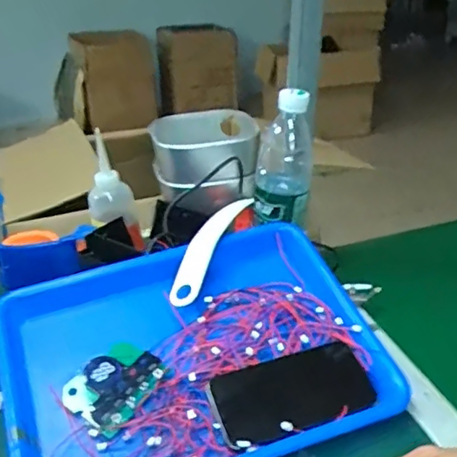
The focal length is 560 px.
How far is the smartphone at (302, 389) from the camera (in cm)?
49.8
